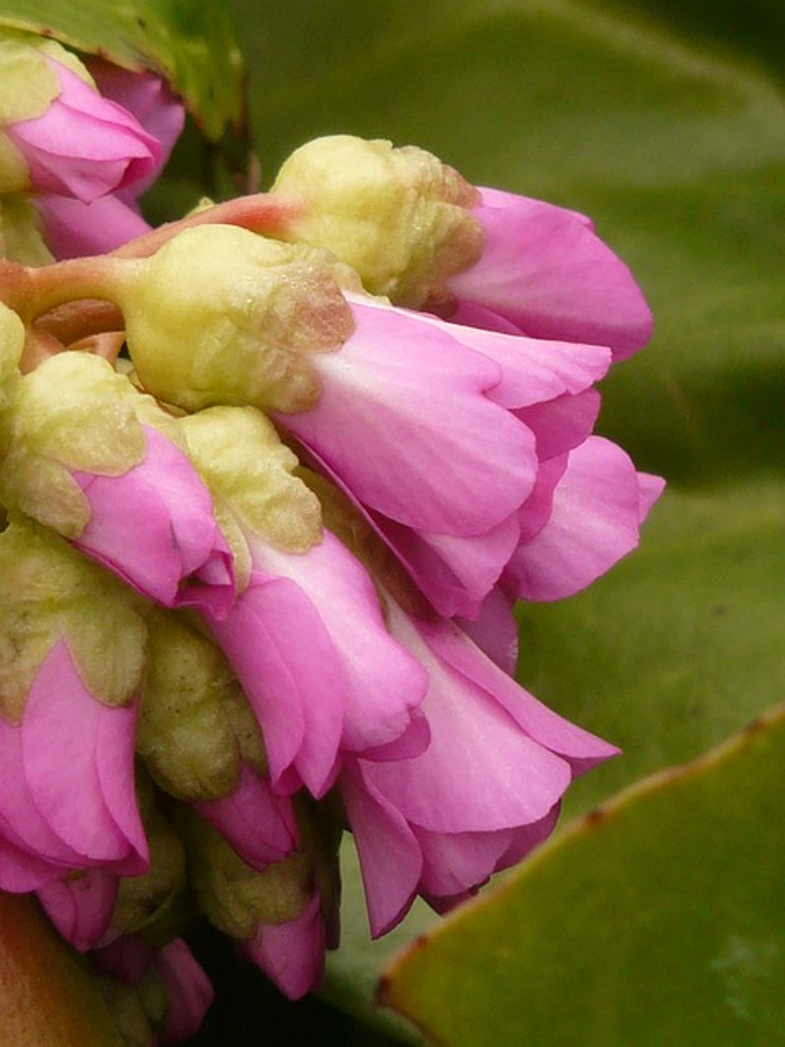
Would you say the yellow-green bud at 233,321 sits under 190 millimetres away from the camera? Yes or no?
Yes

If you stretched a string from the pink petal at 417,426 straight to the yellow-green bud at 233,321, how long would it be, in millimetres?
Around 12 millimetres

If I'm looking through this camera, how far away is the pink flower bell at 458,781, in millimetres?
Around 151 millimetres

